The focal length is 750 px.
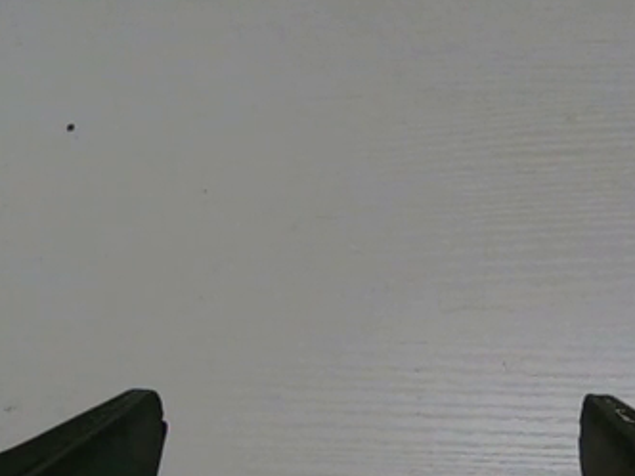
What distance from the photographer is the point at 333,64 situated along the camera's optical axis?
323 millimetres

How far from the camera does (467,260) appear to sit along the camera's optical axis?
262 millimetres

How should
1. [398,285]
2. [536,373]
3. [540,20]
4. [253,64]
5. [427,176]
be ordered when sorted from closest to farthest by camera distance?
[536,373] < [398,285] < [427,176] < [540,20] < [253,64]

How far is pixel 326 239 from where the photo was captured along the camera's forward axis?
0.28 m

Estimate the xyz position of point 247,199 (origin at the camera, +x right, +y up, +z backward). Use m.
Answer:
(-0.026, 0.014, -0.297)

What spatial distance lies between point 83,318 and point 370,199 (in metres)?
0.12

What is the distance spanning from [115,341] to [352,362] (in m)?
0.09

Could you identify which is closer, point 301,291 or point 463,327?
point 463,327

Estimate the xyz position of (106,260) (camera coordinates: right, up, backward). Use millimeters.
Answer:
(-80, -10, -297)

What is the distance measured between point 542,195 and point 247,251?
0.11 meters

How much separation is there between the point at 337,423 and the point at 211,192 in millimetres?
109

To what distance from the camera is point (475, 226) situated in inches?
10.56

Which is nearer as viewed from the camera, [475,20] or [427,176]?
[427,176]

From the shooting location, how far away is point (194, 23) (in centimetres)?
35.3

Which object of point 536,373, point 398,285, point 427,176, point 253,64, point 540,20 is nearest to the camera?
point 536,373

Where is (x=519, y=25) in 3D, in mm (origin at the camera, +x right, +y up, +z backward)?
(83, 86, -311)

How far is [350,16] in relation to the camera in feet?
1.10

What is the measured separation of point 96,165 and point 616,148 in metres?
0.21

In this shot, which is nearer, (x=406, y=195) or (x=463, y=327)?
(x=463, y=327)

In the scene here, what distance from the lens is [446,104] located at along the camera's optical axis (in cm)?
29.9

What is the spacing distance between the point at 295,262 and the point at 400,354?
5.4cm

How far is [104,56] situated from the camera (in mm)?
355

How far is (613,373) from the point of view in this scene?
0.752 feet
